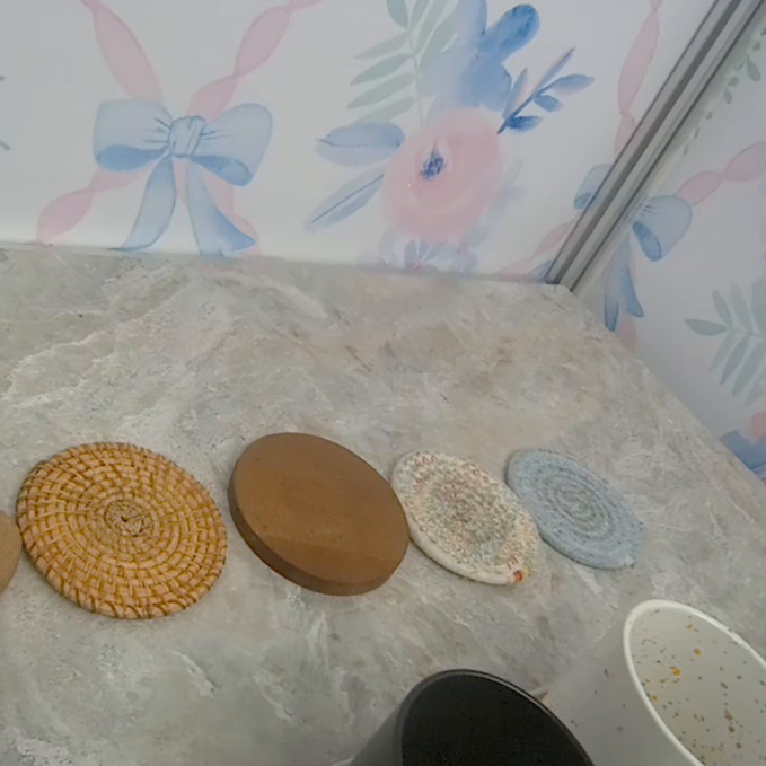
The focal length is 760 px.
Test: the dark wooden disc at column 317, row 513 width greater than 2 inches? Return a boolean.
true
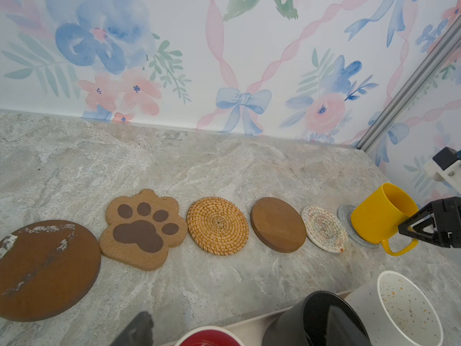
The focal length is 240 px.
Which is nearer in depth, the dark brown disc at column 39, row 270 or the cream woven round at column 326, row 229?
The dark brown disc, it seems.
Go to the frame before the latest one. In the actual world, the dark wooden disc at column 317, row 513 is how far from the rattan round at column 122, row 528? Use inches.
approx 4.4 inches
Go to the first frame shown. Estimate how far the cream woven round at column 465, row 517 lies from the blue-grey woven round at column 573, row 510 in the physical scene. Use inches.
I get 4.1 inches.
